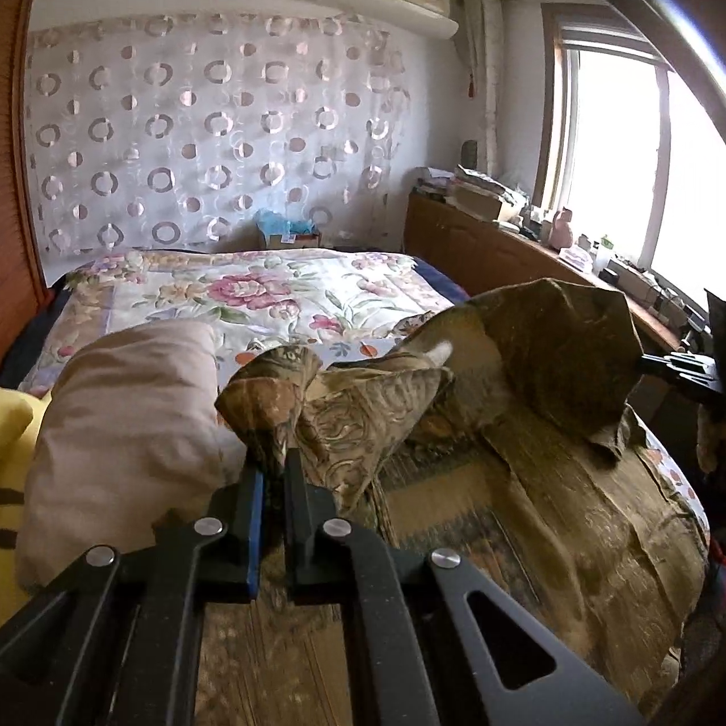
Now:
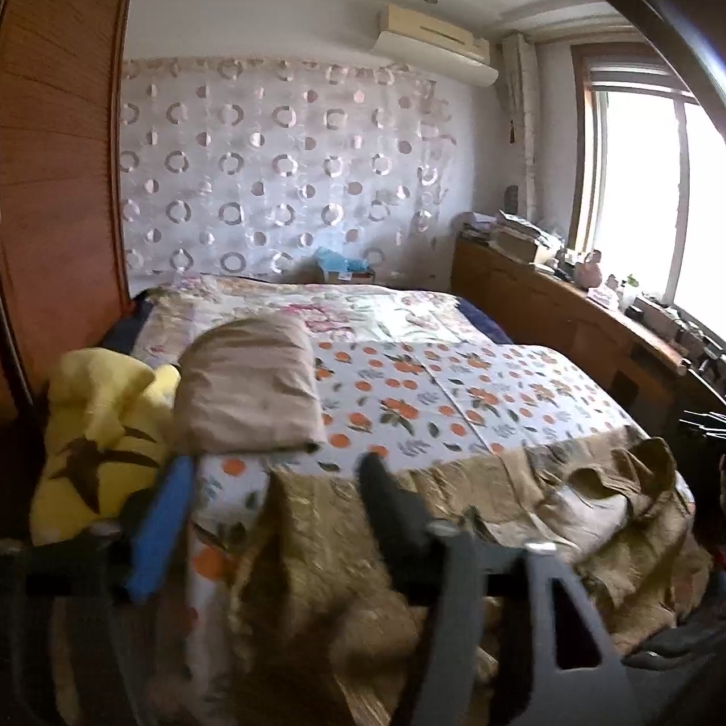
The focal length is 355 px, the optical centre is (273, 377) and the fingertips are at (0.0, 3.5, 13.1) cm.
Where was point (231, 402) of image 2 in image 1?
[76, 504]
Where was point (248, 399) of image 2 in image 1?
[104, 496]
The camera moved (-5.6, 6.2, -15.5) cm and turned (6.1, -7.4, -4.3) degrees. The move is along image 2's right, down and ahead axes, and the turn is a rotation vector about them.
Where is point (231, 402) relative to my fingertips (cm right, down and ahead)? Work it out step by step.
Match in image 1: (76, 504)
Lens distortion: too large to triangulate
Depth: about 33.3 cm
Right of the camera = (x - centre x) * depth / focal length = (231 - 273) * 33.3 / 355 = -3.9 cm
Down from the camera = (y - centre y) * depth / focal length = (402 - 377) * 33.3 / 355 = 2.3 cm
From the fingertips = (right, down, depth) - fingertips = (-3.9, 2.3, 33.3) - (0.0, 3.5, 13.1) = (-3.9, -1.2, 20.2) cm
Between the fingers? no
